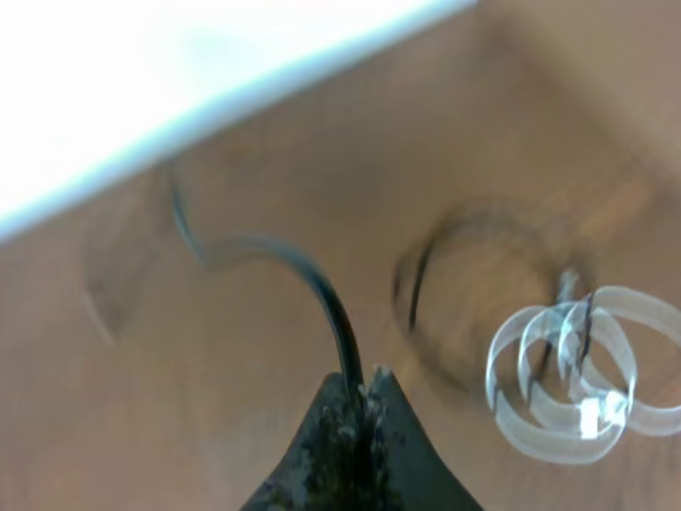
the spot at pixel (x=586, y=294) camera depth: 17.6 in
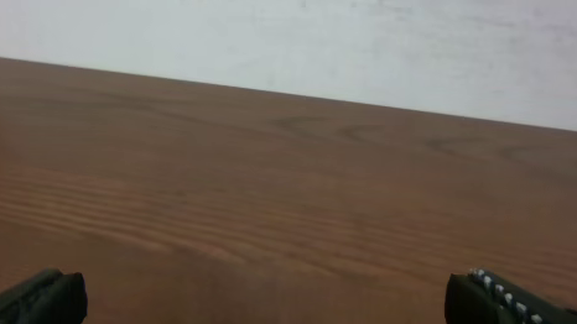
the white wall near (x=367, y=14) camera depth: 22.0 in
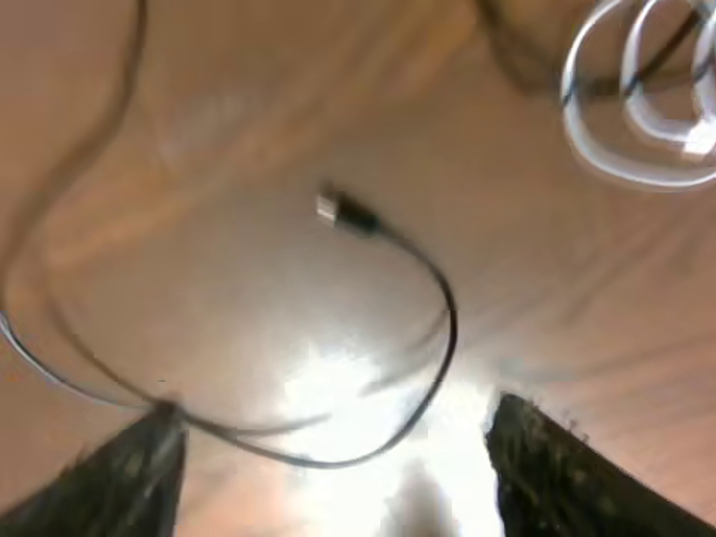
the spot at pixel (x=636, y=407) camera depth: 13.0 in
